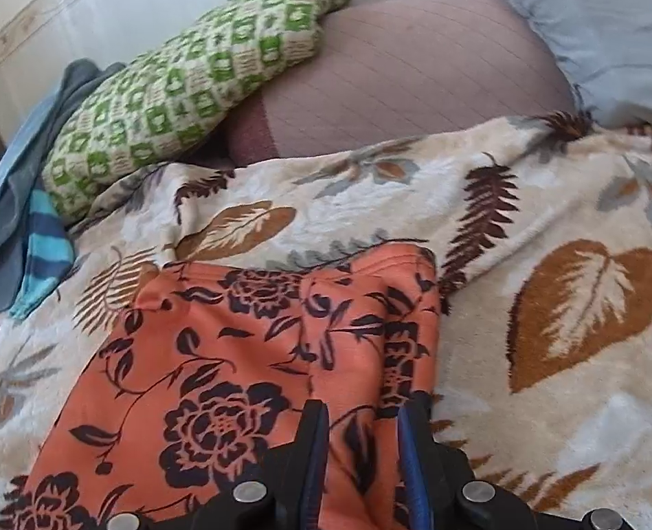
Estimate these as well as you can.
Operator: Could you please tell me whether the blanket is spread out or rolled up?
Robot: The blanket is spread out, with some wrinkles in it.
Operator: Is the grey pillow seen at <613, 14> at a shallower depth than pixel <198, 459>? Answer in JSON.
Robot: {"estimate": false}
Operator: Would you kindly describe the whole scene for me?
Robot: A piece of orange fabric with a dark floral pattern lies on a cream blanket decorated with brown and grey leaves. Behind it are a green-and-cream patterned item, a large pinkish-brown cushion and a pale blue-grey pillow, with some blue and grey cloth at the left. Two dark gripper fingers reach in from the bottom of the view.
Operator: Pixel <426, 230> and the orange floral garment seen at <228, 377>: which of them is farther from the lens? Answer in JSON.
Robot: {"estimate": "pixel <426, 230>"}
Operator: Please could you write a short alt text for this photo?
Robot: A robot gripper hovers near a patterned orange cloth on a leaf-print blanket, with cushions behind.
